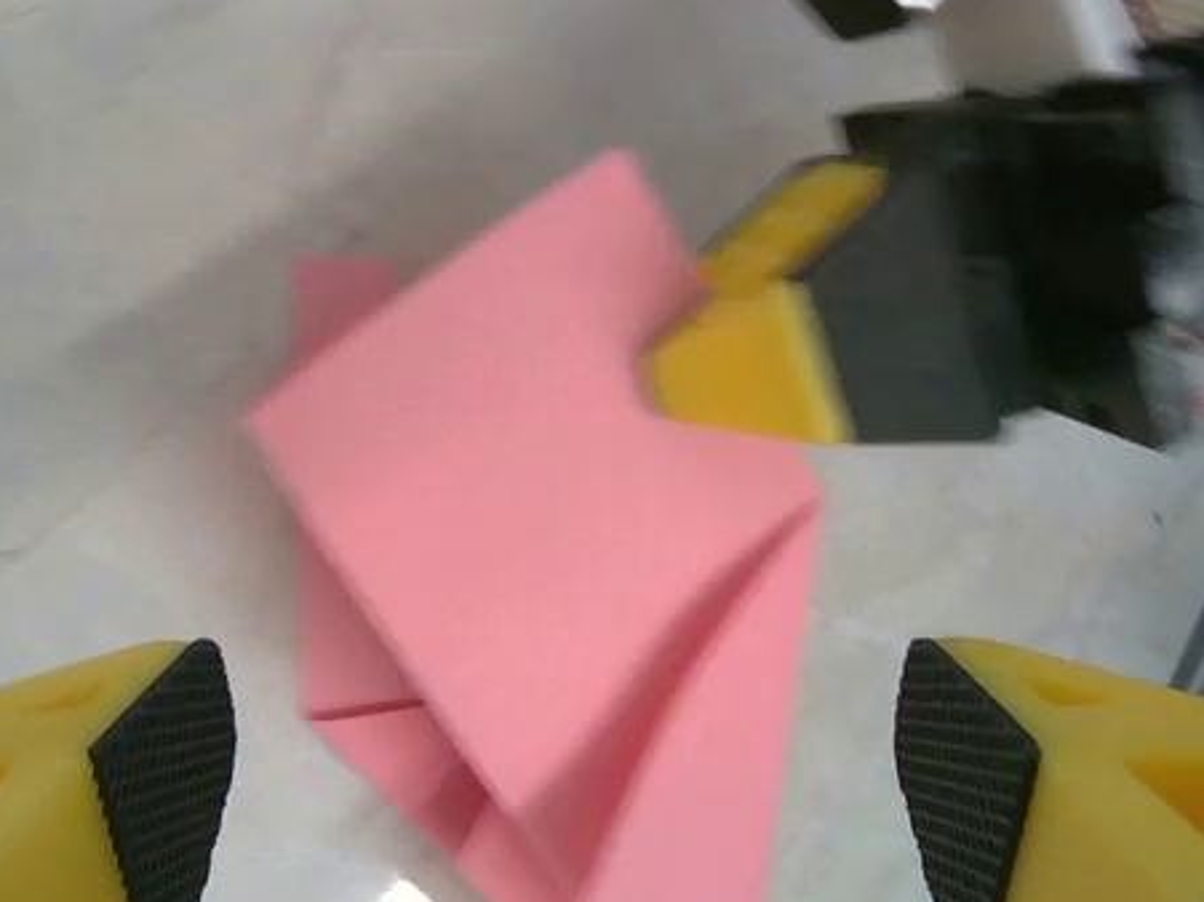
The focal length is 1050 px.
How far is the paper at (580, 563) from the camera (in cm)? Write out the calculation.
Actual size ≈ 11.2 cm
Edges: (302, 618), (816, 517)
Size in the image = √((816 − 302)² + (618 − 517)²) = 524 px
Depth = focal length × actual size / size in the image = 1050 × 11.2 / 524 = 22.4 cm
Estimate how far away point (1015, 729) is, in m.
0.07
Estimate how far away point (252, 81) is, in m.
0.24
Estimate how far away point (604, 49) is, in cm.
30.8
